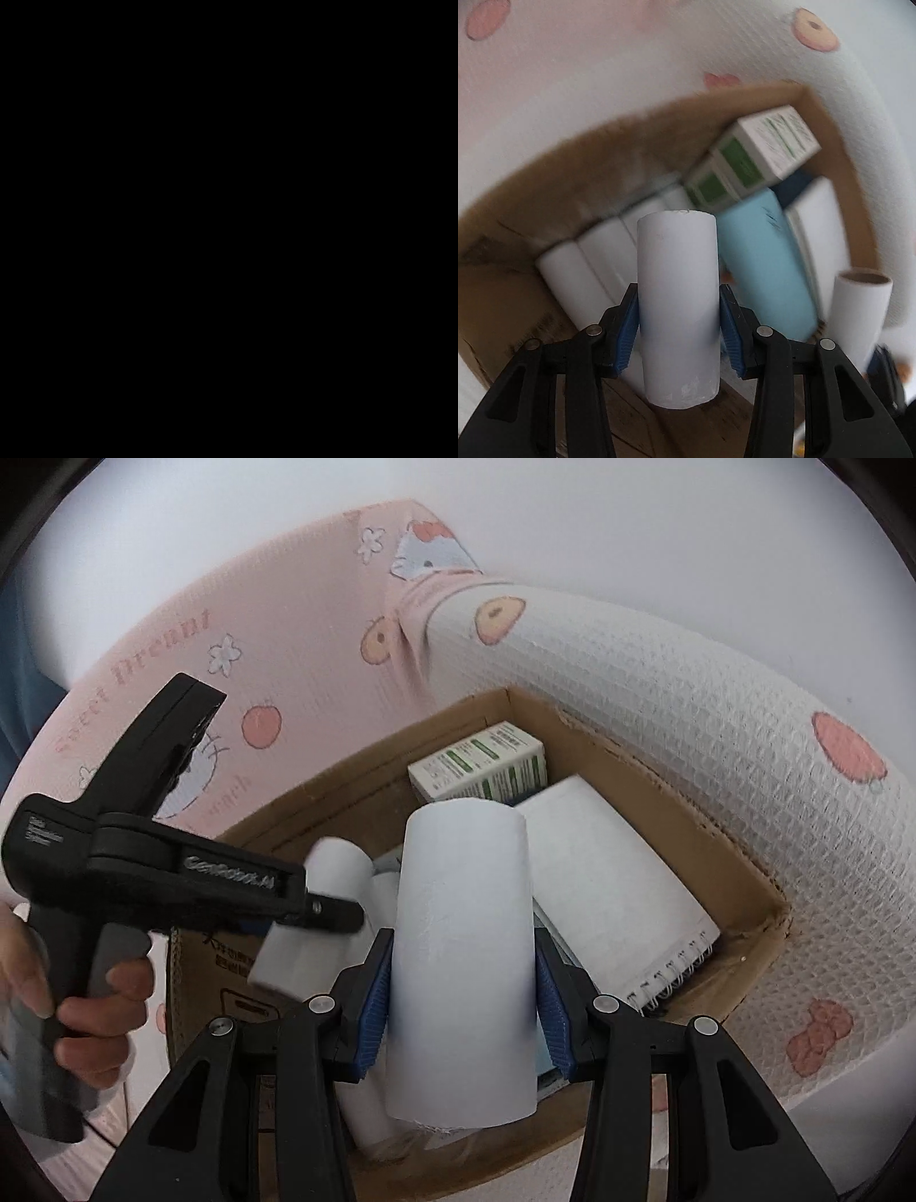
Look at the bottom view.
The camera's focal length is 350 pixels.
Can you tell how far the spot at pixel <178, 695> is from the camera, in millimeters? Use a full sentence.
The camera is separated from the spot at pixel <178, 695> by 108 mm.

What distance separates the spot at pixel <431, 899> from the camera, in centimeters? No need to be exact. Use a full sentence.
The estimated depth of the spot at pixel <431, 899> from the camera is 11 cm.

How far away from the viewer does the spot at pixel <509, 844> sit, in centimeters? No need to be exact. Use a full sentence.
The spot at pixel <509, 844> sits 12 cm from the camera.

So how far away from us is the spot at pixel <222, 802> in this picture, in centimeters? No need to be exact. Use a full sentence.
Seen from the camera, the spot at pixel <222, 802> lies at a depth of 51 cm.

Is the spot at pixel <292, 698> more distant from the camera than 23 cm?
Yes

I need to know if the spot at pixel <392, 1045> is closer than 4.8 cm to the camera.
No

